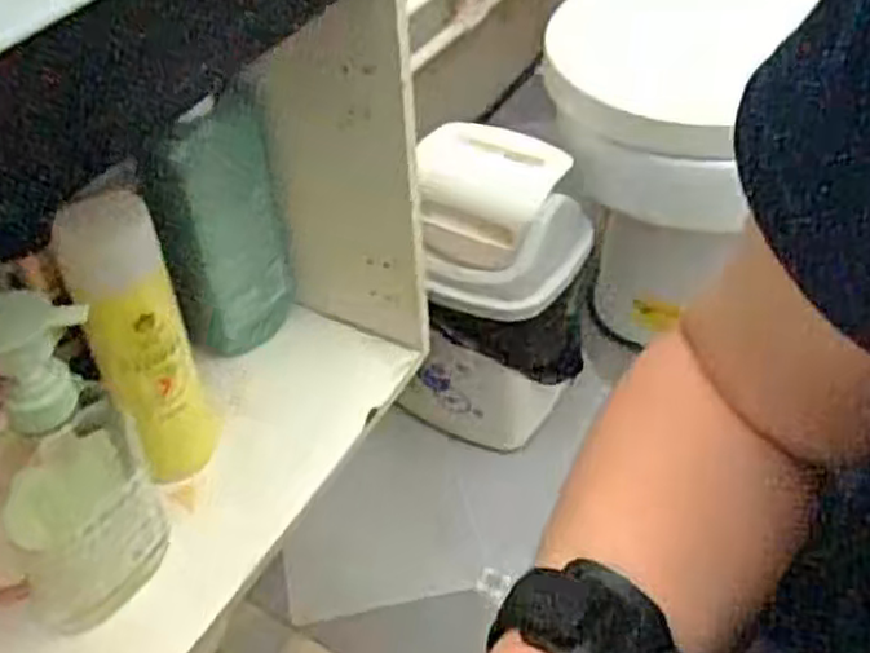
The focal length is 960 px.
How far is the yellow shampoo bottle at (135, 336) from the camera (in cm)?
59.5
